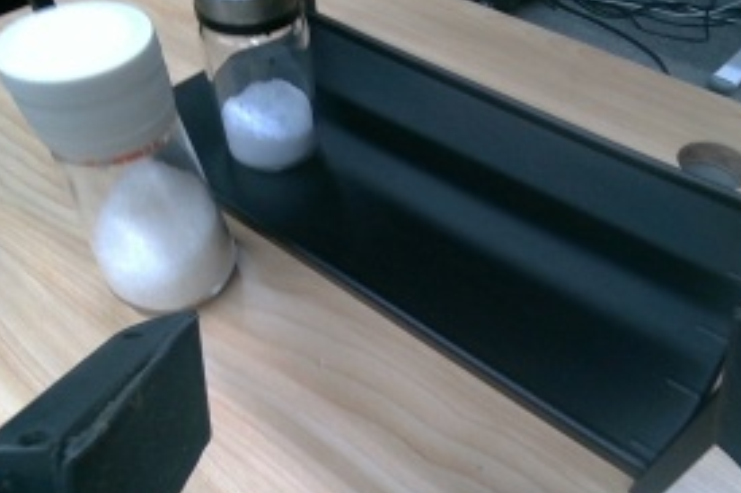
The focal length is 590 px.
[request] Could you tell me whether the white lid seen at (x=76, y=55) would fit into a gap 9.4 centimeters wide?
[reply] yes
[request] Estimate the camera's range to the smaller jar seen at (x=246, y=1).
[reply] around 28.2 centimeters
[request] How long would a straight line from the smaller jar seen at (x=246, y=1) to the white lid seen at (x=76, y=55) be?
[reply] around 10.4 centimeters
